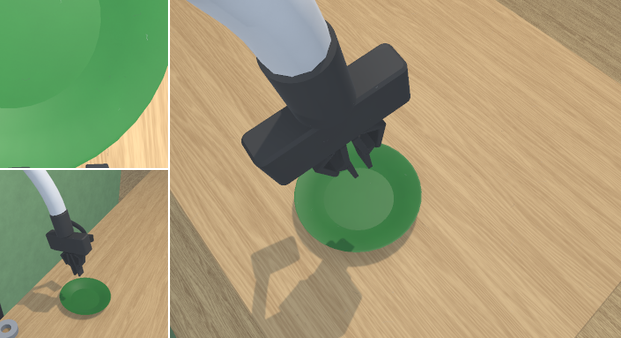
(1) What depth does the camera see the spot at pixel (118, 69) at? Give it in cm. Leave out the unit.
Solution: 23.3
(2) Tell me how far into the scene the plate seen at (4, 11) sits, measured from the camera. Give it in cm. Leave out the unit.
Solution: 20.6
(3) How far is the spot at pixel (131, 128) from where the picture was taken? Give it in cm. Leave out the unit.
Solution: 26.6
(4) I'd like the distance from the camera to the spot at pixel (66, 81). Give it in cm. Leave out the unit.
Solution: 23.3
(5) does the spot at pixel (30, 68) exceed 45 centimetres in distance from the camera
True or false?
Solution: False
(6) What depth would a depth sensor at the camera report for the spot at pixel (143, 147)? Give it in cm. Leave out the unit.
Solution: 27.4
